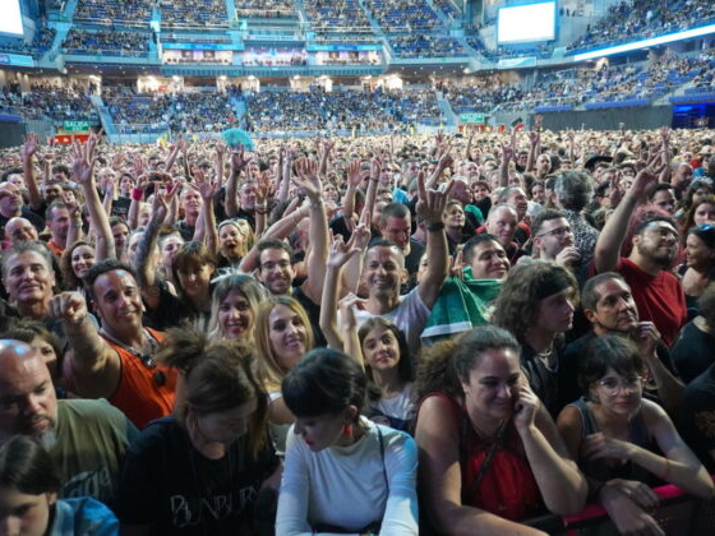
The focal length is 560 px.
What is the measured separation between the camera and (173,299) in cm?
382

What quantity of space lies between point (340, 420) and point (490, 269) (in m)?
1.91

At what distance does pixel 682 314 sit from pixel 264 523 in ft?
9.13

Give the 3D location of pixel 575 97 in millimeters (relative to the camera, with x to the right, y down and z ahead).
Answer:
(15367, -12035, 39321)

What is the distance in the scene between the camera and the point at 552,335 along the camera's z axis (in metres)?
2.71

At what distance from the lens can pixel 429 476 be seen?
2.04m

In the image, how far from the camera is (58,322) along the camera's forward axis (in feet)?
9.53

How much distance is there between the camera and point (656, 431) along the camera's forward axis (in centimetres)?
224

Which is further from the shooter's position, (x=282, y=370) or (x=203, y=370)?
(x=282, y=370)

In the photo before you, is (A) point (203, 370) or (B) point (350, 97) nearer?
(A) point (203, 370)

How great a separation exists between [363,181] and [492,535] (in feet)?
20.8

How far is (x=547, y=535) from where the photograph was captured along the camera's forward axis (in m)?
1.88

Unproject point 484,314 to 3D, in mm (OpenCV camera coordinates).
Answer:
(731, 268, 3203)

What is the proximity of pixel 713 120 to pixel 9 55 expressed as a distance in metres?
43.5

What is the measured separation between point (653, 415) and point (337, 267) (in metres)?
1.67

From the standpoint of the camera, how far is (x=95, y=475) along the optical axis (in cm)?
207

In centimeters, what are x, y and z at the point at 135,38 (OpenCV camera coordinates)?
(-1985, -2054, 4972)

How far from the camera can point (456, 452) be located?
205 centimetres

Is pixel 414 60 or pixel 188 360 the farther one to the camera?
pixel 414 60

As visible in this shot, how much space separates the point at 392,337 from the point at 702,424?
140 centimetres

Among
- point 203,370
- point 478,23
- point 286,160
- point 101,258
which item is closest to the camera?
point 203,370

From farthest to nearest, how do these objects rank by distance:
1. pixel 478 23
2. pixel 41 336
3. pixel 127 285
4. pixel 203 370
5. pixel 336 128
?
1. pixel 478 23
2. pixel 336 128
3. pixel 127 285
4. pixel 41 336
5. pixel 203 370

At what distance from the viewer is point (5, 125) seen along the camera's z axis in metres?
25.9
